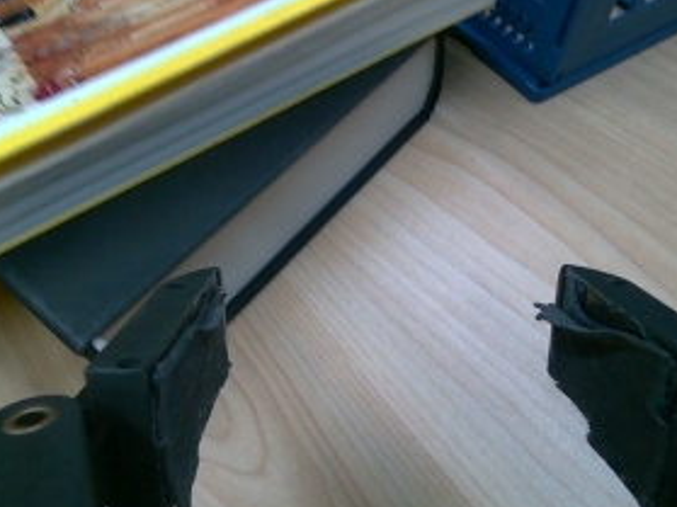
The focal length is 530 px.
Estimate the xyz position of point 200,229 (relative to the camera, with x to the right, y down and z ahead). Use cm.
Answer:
(-3.4, -0.6, 12.9)

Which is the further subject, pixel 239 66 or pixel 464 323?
pixel 464 323

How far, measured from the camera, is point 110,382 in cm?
6.2

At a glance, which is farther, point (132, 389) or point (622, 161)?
point (622, 161)

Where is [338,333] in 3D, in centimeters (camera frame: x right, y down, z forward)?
(0.0, 2.4, 15.5)

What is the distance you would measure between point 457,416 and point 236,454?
60 mm

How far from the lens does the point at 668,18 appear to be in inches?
8.52

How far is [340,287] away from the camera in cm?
16.4

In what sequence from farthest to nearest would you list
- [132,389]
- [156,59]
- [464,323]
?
[464,323]
[156,59]
[132,389]

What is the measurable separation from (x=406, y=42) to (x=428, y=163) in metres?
0.045

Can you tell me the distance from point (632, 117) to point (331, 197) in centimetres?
12.2

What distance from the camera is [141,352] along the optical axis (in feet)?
0.217

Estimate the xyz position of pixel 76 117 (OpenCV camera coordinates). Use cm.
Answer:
(-5.8, -3.0, 11.7)

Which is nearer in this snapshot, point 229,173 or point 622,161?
point 229,173

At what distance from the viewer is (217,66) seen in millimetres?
130

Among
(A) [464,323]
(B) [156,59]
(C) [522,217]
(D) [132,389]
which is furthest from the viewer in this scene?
(C) [522,217]

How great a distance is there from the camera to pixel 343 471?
0.134m

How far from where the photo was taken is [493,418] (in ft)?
0.462

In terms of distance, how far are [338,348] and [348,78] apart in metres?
0.080

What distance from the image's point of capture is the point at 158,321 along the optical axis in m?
0.075

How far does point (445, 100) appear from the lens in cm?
20.8

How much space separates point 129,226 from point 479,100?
142 millimetres
